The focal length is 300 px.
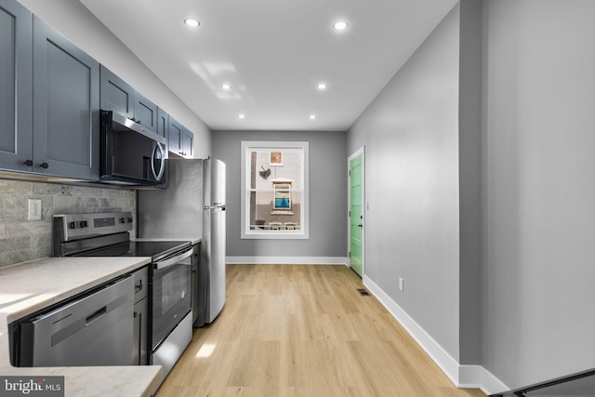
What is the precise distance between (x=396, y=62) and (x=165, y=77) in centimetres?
248

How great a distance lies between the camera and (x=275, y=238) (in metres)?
5.93

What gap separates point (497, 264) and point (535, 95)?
39.0 inches

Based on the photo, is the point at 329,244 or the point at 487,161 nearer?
the point at 487,161

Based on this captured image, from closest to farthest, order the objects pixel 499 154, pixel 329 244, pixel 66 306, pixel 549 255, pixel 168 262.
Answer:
1. pixel 66 306
2. pixel 549 255
3. pixel 499 154
4. pixel 168 262
5. pixel 329 244

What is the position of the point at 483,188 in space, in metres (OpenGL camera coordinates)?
(1.23, 0.07, -2.01)

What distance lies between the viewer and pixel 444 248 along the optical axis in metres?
2.25

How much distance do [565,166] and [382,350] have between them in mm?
1884

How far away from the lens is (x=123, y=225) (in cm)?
270

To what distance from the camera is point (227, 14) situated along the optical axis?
224 centimetres

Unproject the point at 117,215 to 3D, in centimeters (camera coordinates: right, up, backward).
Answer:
(-156, -14, -263)

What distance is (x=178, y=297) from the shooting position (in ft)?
8.11

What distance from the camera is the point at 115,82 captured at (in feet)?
7.06

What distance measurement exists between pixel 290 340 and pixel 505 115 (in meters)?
2.37

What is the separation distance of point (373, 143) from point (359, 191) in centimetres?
104

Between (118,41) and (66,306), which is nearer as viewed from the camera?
(66,306)

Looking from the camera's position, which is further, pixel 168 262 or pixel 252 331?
pixel 252 331

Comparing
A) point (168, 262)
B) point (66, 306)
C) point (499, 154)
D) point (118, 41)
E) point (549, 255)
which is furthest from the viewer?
point (118, 41)

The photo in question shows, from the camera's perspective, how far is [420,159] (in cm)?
267

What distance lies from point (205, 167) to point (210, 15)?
4.32 ft

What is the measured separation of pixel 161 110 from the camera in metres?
3.04

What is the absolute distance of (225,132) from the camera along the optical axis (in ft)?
19.5

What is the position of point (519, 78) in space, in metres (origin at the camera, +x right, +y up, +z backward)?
(1.25, 0.67, -1.71)
